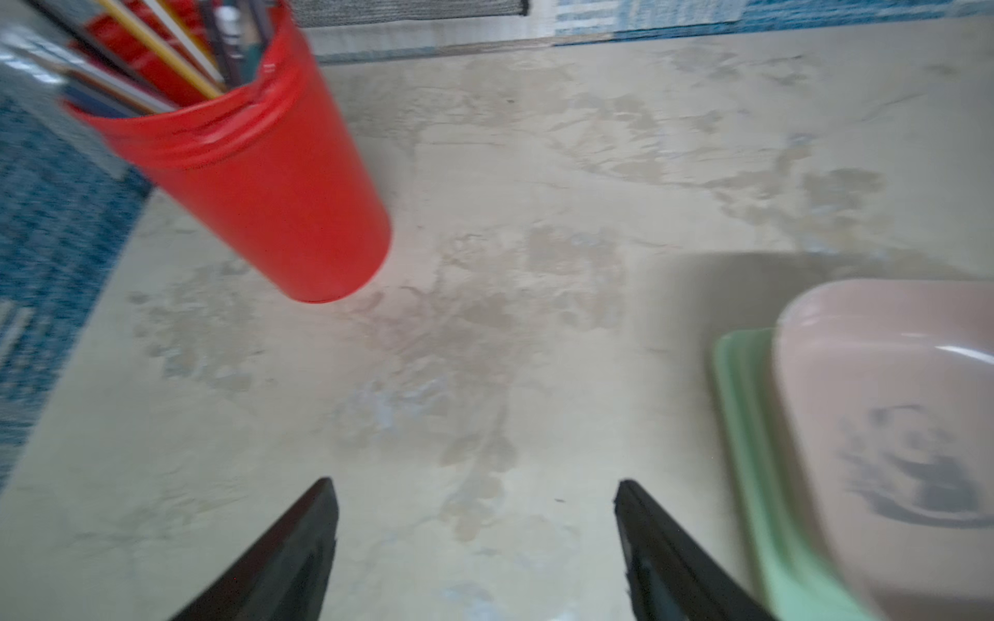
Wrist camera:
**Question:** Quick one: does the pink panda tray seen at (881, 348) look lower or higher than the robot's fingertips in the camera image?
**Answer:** higher

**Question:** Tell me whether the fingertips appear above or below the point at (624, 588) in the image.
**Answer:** above

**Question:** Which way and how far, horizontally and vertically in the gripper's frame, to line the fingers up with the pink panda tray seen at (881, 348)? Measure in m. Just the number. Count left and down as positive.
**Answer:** (-0.250, 0.034)

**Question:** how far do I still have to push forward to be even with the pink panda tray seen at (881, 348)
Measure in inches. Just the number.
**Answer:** 4.7

